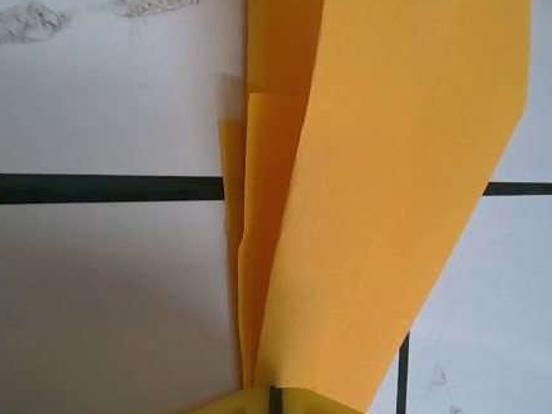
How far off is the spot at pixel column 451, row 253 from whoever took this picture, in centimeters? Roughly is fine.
13
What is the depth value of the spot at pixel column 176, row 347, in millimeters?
81
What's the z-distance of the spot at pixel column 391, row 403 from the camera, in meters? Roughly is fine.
0.12
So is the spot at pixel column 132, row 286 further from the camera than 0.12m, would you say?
No
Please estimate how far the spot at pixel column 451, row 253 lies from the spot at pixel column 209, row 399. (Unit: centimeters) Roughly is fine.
8
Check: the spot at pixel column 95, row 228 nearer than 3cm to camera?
No
